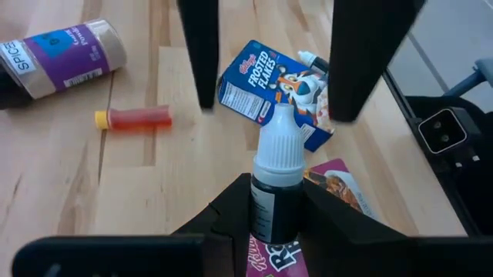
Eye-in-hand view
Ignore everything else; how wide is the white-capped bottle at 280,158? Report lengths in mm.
16 mm
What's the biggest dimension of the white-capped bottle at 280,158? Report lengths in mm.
49 mm
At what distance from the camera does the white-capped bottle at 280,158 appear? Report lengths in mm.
78 mm
